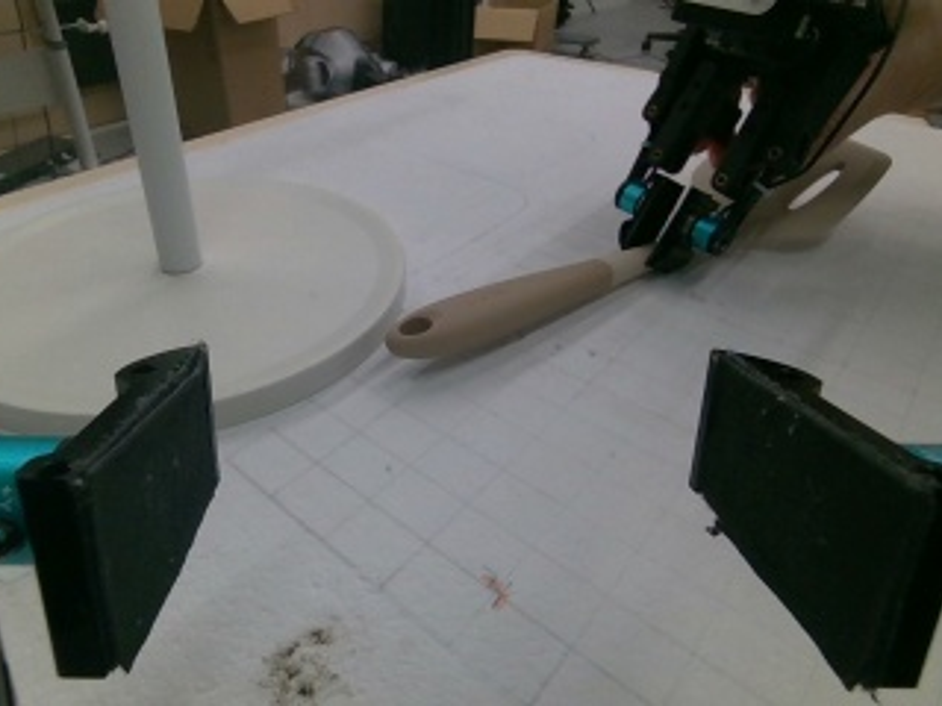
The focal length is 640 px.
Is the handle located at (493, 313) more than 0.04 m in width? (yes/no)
no

